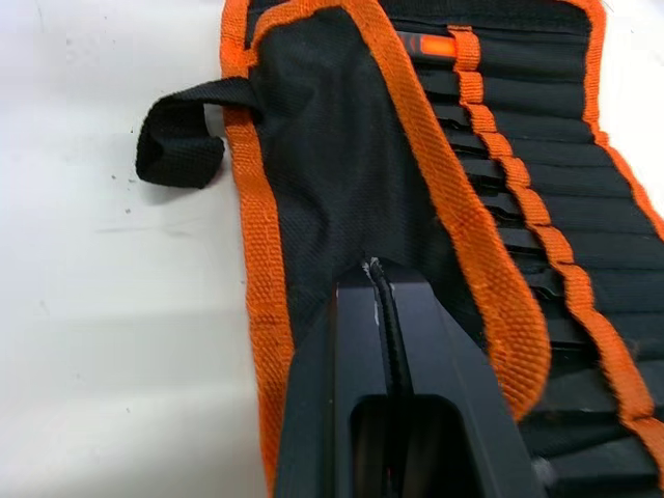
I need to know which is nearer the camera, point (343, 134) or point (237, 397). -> point (237, 397)
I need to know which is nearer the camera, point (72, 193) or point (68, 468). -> point (68, 468)
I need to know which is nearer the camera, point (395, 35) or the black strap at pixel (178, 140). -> the black strap at pixel (178, 140)
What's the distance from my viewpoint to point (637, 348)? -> 10.2 cm
